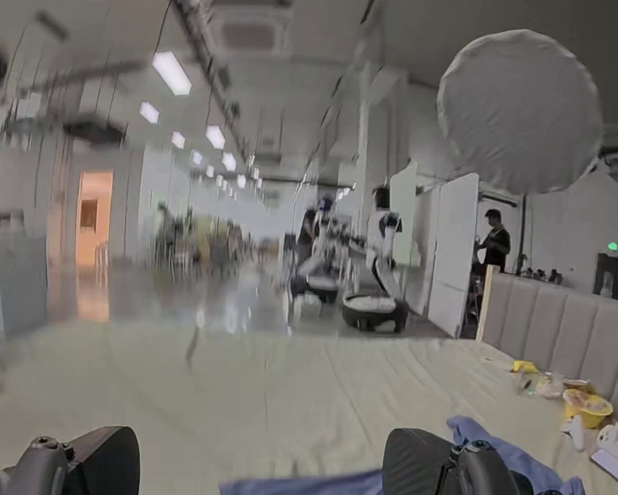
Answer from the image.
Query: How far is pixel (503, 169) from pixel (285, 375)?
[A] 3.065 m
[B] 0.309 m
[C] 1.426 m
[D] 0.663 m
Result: C
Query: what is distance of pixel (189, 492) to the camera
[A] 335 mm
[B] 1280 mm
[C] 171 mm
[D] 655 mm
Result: A
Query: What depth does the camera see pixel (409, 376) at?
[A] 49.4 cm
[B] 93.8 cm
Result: B
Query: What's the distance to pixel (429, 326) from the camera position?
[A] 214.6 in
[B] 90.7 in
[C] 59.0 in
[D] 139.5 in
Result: D
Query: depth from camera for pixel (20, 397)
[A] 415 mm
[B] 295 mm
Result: A
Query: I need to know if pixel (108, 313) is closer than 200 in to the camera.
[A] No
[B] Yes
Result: B
